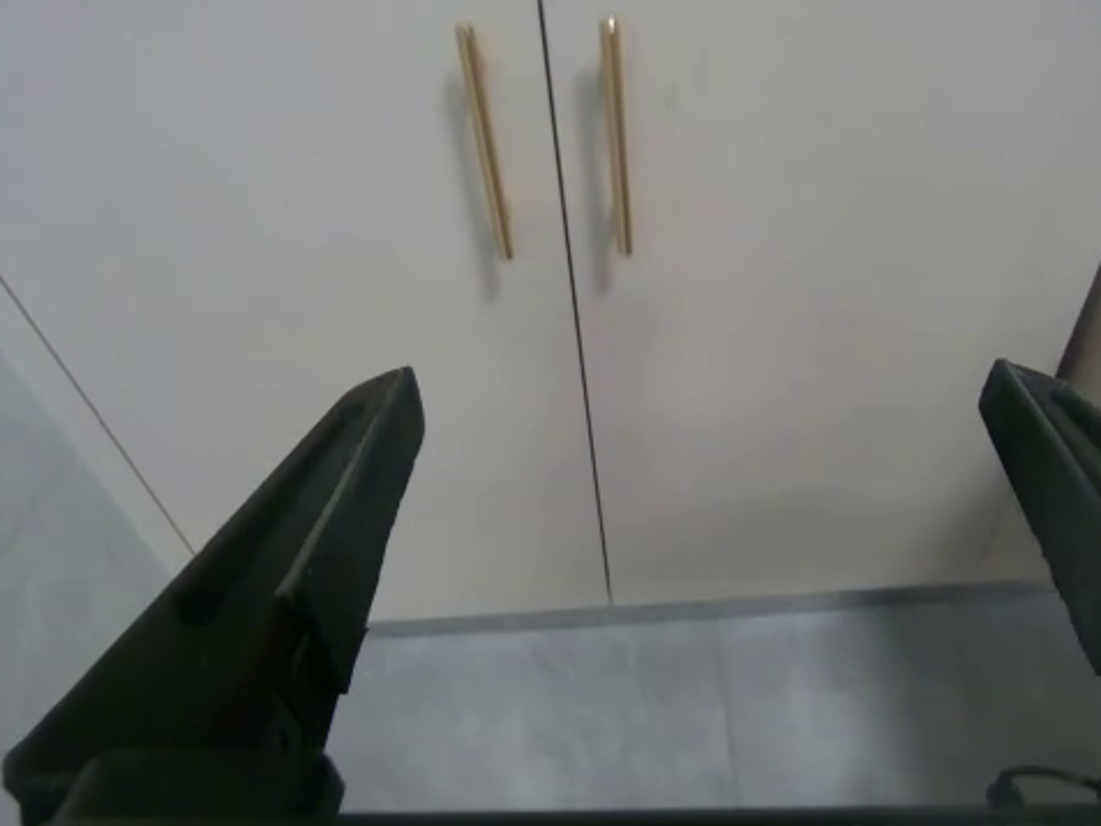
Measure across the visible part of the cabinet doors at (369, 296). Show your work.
Real span ≈ 37.0 cm
Endpoints: (38, 320), (563, 282)
Span in pixels = √((563 − 38)² + (320 − 282)²) = 526 px
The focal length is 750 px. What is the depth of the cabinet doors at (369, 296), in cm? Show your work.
Depth = focal length × real span / span in pixels = 750 × 37.0 / 526 = 52.8 cm
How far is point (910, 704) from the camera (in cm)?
82.9
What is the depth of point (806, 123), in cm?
46.9
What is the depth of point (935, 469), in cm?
70.2
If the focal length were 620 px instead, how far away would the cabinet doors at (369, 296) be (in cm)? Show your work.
Depth = focal length × real span / span in pixels = 620 × 37.0 / 526 = 43.6 cm
